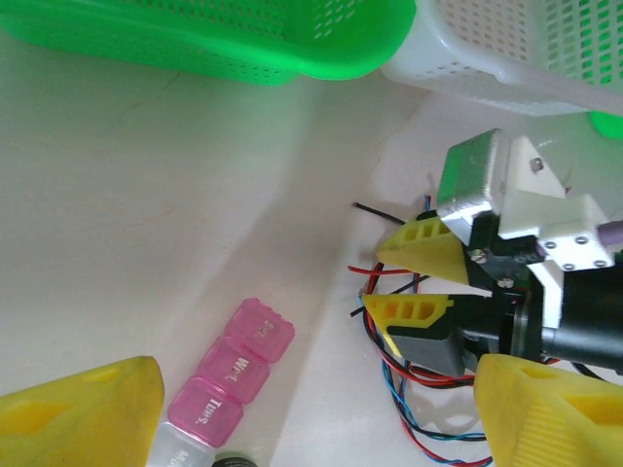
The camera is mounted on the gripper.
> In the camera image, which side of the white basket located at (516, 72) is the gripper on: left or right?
left
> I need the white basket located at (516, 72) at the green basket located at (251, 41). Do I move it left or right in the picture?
left
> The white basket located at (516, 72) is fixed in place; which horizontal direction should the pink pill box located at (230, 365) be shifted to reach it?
right
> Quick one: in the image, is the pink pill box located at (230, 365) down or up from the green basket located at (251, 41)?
down
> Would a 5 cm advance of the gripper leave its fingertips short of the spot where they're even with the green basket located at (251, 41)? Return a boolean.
true
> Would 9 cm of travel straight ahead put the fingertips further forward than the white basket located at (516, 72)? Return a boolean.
false
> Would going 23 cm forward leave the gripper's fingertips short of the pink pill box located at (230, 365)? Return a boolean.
false
